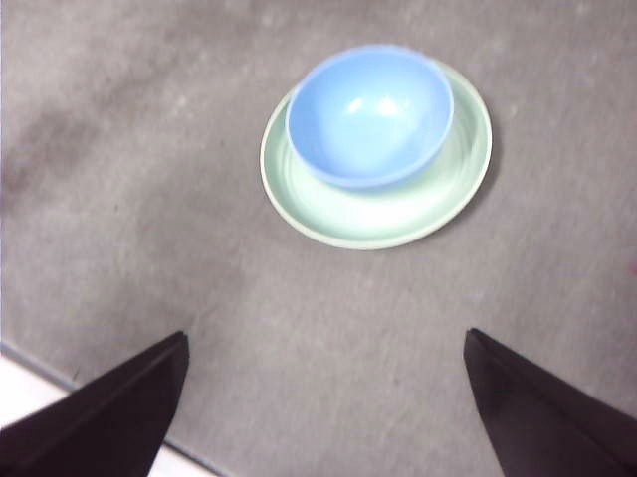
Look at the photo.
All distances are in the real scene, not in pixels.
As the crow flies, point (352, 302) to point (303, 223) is 0.080 m.
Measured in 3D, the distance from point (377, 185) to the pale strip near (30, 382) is 0.341 m.
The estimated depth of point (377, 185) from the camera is 0.370 m.
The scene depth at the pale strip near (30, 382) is 0.387 m.
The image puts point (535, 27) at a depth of 0.442 m.
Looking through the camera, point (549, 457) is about 0.084 m away.
